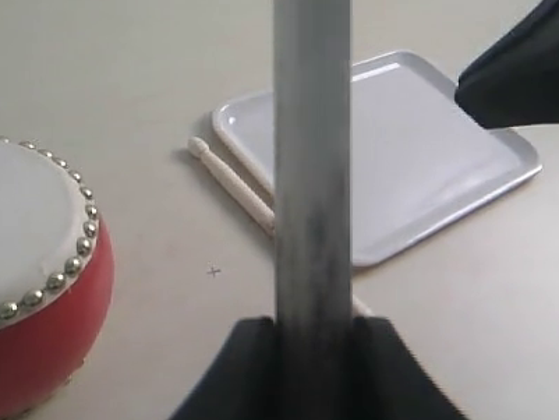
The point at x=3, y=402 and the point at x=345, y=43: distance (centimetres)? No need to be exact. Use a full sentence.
As the crow flies, the point at x=3, y=402 to the point at x=345, y=43 is 30 centimetres.
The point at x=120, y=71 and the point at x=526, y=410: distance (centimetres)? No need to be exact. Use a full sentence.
As the crow flies, the point at x=120, y=71 to the point at x=526, y=410 is 41 centimetres.
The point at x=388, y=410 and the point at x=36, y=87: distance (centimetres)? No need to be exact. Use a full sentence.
As the crow flies, the point at x=388, y=410 to the point at x=36, y=87 is 54 centimetres.
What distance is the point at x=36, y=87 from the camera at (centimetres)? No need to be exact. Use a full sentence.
The distance between the lens and the point at x=36, y=87 is 56 centimetres.
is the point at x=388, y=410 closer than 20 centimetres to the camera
Yes
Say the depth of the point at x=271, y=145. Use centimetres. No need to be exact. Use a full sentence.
Looking through the camera, the point at x=271, y=145 is about 56 centimetres away.
